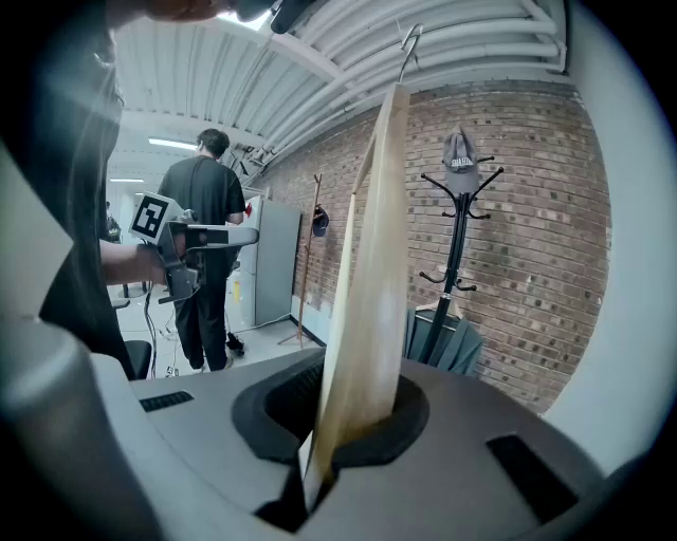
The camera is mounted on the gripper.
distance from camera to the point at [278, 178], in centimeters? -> 252.9
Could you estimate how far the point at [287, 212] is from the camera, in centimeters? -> 178.3
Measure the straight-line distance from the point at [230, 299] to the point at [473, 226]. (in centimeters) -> 307.9
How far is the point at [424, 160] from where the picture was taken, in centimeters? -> 92.0
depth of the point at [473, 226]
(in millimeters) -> 756
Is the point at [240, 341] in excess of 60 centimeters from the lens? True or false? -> True
